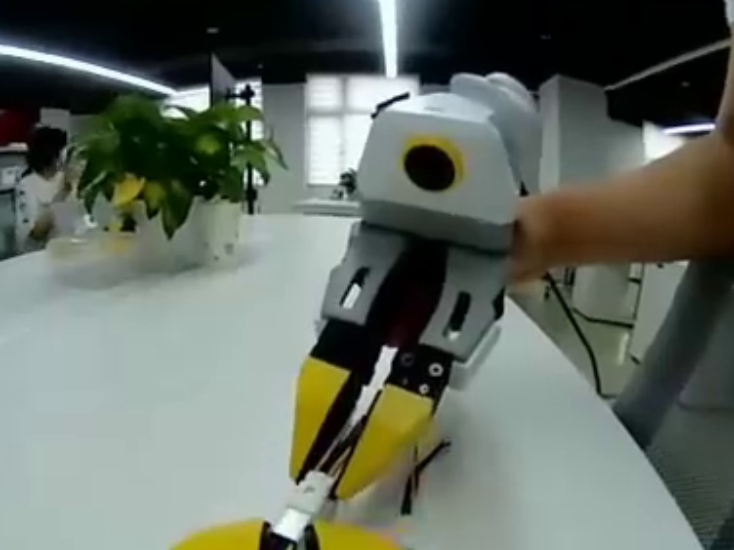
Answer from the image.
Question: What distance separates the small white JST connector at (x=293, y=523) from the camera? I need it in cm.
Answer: 11.4 centimeters

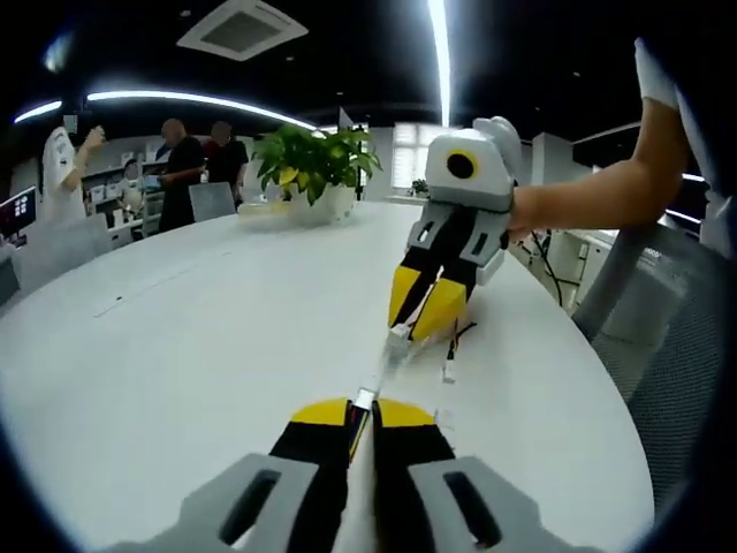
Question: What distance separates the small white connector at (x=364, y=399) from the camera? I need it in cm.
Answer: 12.6 centimeters

